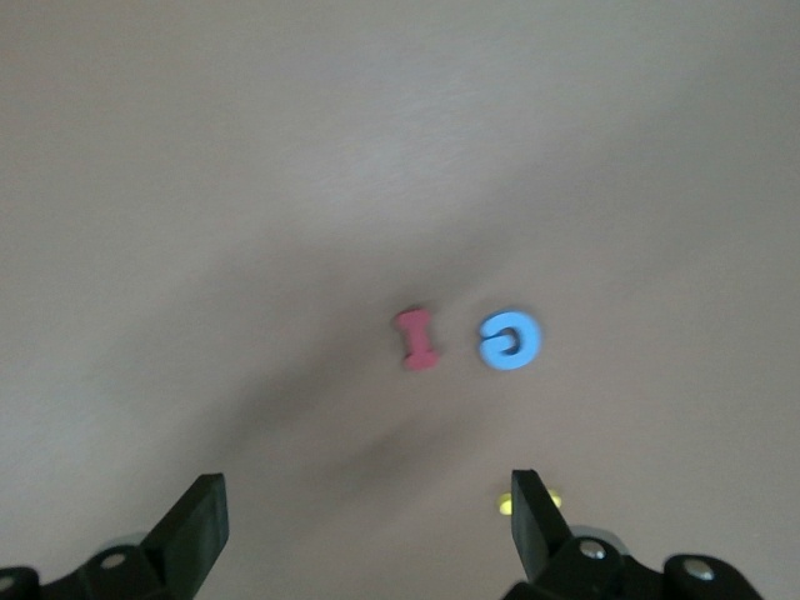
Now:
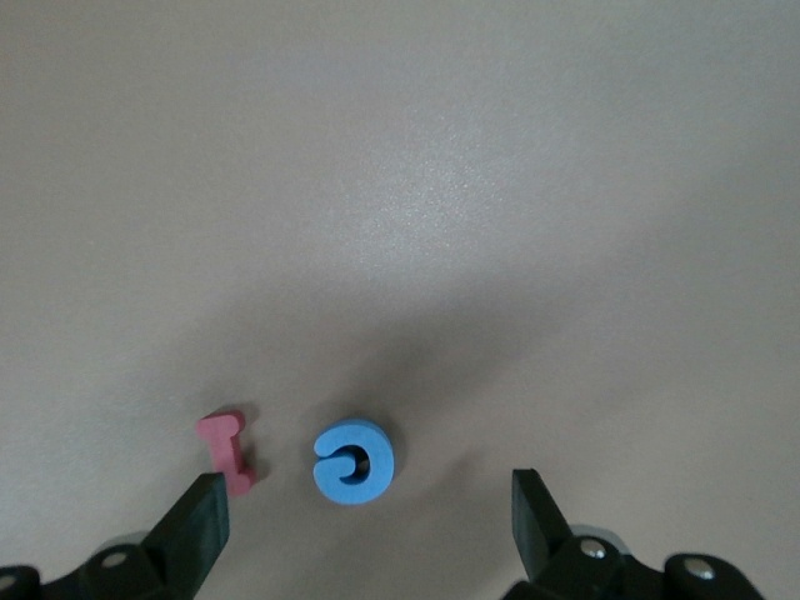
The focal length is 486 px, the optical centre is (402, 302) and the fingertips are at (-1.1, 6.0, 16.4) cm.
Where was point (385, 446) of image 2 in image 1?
[530, 325]
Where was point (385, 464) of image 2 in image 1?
[533, 338]
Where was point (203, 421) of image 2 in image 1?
[401, 316]
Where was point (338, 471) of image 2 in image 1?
[498, 347]
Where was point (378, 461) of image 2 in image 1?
[527, 337]
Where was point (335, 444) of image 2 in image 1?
[496, 327]
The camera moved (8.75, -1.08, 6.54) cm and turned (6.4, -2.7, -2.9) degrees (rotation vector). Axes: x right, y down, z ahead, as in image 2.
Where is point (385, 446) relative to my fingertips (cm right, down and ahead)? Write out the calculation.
Match in image 1: (530, 325)
Lens distortion: small
Corrected for the turn = (530, 325) rotated by (-6.4, 2.7, 2.9) degrees = (554, 388)
Shift in x = 554 - 385 = 169 px
Pixels from centre = 554 - 402 = 152 px
Depth = (focal length * move right - pixels from centre * move ahead) / shift = (486 * 8.75 - 152 * 6.54) / 169 = (4252.5 - 994.08) / 169 = 3258.42 / 169 = 19.3 cm
Right of the camera = (x - centre x) * depth / focal length = (385 - 402) * 19.3 / 486 = -0.7 cm
Down from the camera = (y - centre y) * depth / focal length = (446 - 302) * 19.3 / 486 = 5.7 cm
Offset = (right, down, depth) - fingertips = (-0.7, 5.7, 19.3) - (-1.1, 6.0, 16.4) = (0.4, -0.3, 2.9) cm
Between the fingers? no
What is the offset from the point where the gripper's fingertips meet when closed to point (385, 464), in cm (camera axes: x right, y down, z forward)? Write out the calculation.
Match in image 1: (533, 338)
Lens distortion: small
Corrected for the turn = (533, 338) rotated by (-6.4, 2.7, 2.9) degrees = (557, 402)
Shift in x = 557 - 385 = 172 px
Pixels from centre = 557 - 402 = 155 px
Depth = (focal length * move right - pixels from centre * move ahead) / shift = (486 * 8.75 - 155 * 6.54) / 172 = (4252.5 - 1013.7) / 172 = 3238.8 / 172 = 18.8 cm
Right of the camera = (x - centre x) * depth / focal length = (385 - 402) * 18.8 / 486 = -0.7 cm
Down from the camera = (y - centre y) * depth / focal length = (464 - 302) * 18.8 / 486 = 6.3 cm
Offset = (right, down, depth) - fingertips = (-0.7, 6.3, 18.8) - (-1.1, 6.0, 16.4) = (0.4, 0.3, 2.4) cm
Between the fingers? no
